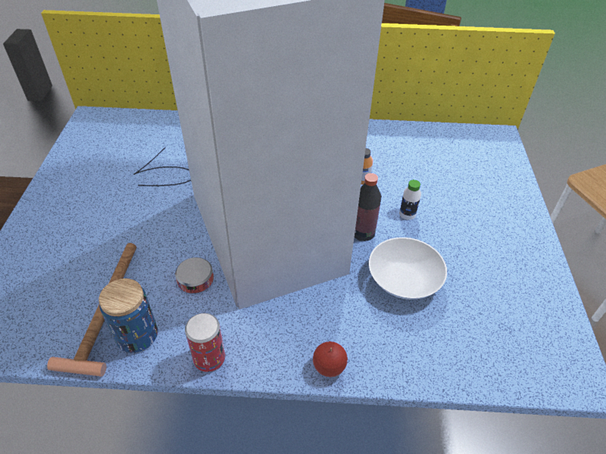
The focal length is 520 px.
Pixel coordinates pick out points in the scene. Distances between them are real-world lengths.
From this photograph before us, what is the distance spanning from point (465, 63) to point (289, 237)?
0.84m

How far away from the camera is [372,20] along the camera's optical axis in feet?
2.55

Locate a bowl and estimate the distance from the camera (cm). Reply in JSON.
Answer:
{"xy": [407, 268], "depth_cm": 124.6}

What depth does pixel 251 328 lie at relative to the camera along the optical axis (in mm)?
1131

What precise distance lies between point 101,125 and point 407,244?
40.08 inches

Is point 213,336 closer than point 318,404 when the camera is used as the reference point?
Yes

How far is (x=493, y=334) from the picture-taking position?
3.706ft

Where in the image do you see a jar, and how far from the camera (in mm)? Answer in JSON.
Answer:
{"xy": [128, 315], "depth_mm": 994}

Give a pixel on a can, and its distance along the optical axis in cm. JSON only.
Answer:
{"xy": [205, 342], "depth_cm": 97.3}

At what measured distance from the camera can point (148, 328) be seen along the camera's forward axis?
41.58 inches

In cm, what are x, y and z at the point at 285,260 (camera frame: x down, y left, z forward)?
(7.2, 3.6, 110.5)

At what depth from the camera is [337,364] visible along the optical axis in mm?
1015

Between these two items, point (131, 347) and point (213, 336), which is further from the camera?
point (131, 347)

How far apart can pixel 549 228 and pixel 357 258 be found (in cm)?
51.6

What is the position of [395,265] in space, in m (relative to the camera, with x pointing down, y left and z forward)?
(0.094, -0.223, 1.250)

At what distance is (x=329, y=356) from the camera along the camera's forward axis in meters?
1.02

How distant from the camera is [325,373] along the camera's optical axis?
102.2 centimetres

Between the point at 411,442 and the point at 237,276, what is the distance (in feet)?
3.60

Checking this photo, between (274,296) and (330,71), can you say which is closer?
(330,71)

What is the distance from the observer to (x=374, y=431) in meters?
1.83

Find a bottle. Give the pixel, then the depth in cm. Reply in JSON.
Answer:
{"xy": [368, 209], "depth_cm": 122.6}
